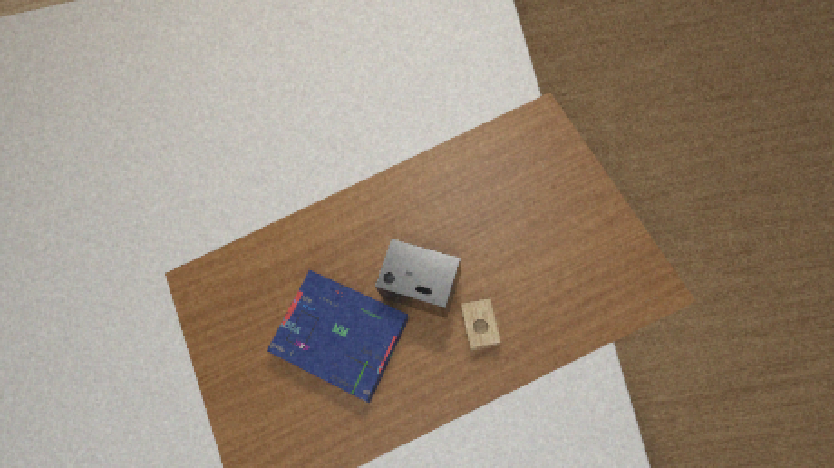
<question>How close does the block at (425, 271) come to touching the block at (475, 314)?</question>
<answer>~1.5 cm</answer>
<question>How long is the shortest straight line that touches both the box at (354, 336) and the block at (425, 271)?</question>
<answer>~1.0 cm</answer>
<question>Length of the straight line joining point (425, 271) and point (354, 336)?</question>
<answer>~13.9 cm</answer>
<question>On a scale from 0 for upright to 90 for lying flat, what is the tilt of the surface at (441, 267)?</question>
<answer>~90 degrees</answer>
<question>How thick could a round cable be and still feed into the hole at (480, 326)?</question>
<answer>~2.1 cm</answer>
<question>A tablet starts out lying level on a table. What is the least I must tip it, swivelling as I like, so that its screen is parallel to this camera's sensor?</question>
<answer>~20 degrees</answer>
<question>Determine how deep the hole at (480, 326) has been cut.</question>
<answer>~2.0 cm</answer>
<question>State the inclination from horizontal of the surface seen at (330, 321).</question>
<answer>~0 degrees</answer>
